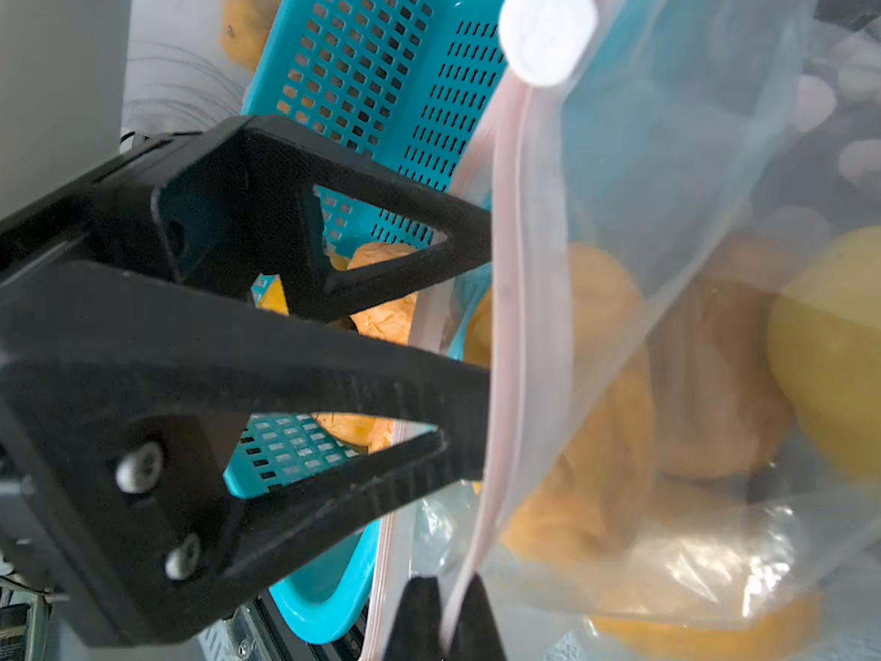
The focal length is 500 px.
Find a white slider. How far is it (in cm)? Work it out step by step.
Position in the image: (547, 30)
Edges: (499, 12), (589, 45)
Apparent span = sqrt((589 - 499)**2 + (45 - 12)**2) = 96 px
True span ~ 1.6 cm
Depth = focal length * true span / apparent span = 500 * 1.6 / 96 = 8.3 cm
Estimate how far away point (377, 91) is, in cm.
37.4
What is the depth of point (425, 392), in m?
0.082
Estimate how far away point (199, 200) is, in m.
0.121
